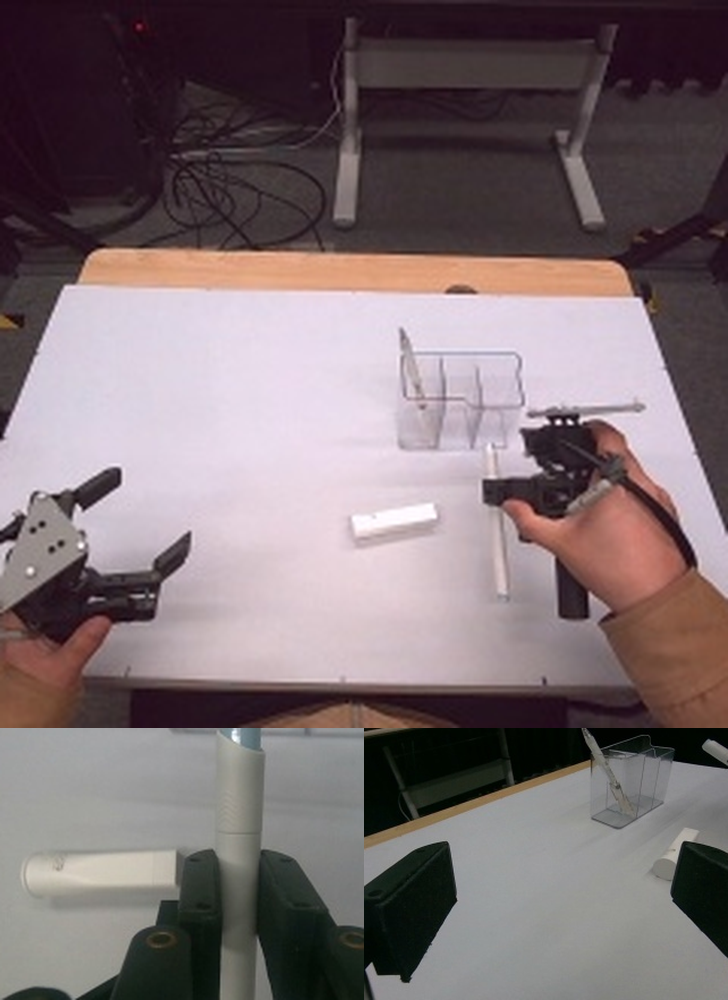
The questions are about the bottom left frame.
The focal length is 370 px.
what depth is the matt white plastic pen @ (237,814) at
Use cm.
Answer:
8.0 cm.
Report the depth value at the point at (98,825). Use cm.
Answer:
22.6 cm.
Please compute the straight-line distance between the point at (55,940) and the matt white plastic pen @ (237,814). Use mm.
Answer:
173 mm.
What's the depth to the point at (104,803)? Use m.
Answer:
0.229 m.
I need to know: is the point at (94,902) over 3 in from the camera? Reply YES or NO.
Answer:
YES.
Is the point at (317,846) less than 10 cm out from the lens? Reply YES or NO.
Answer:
NO.
